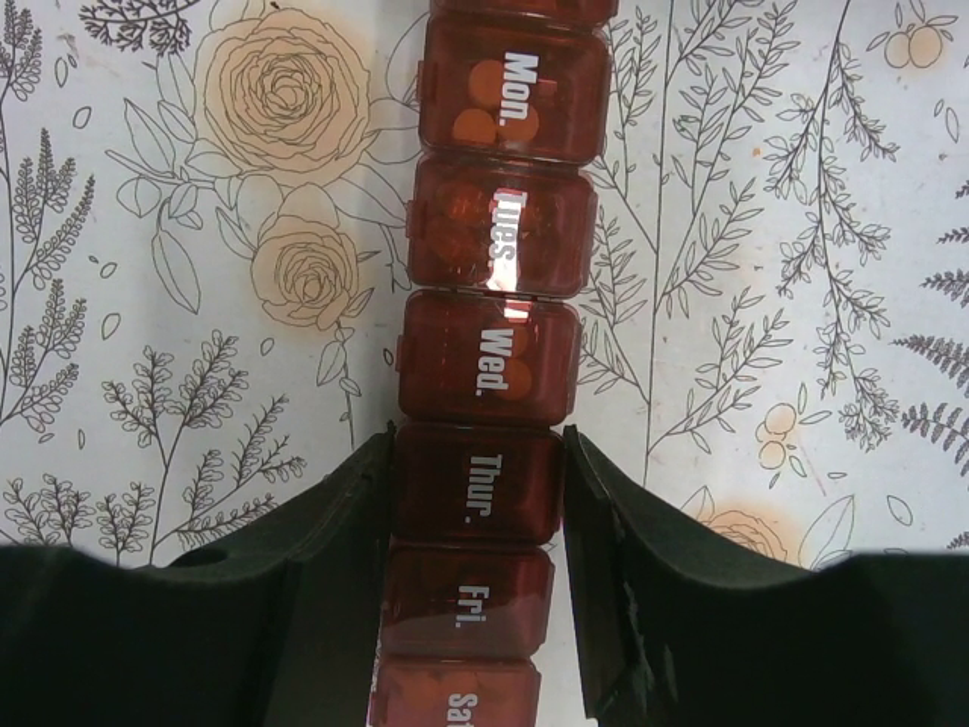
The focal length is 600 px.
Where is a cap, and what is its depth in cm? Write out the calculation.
Location: (506, 227)
Opposite edges: (409, 217), (593, 233)
Size in the image = sqrt((593 - 409)**2 + (233 - 217)**2) = 185 px
Actual size ~ 4.0 cm
Depth = focal length * actual size / size in the image = 600 * 4.0 / 185 = 13.0 cm
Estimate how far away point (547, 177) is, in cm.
12.6
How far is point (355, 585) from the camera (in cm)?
9.9
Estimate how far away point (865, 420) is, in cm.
16.9
